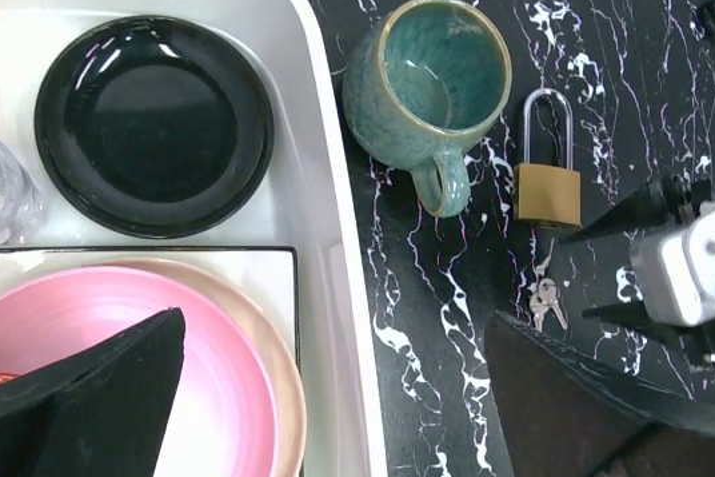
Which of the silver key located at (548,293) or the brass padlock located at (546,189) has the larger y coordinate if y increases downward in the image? The silver key
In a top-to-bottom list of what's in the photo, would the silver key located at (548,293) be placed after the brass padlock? Yes
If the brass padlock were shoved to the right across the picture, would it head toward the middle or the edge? The edge
